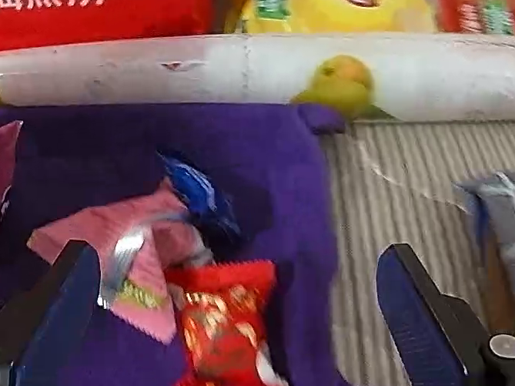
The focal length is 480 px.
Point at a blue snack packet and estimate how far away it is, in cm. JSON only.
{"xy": [210, 208], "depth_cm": 23.7}
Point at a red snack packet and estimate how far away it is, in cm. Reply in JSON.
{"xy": [219, 302], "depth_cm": 21.2}
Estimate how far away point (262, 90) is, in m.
0.29
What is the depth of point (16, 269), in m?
0.25
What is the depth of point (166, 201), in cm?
23.7
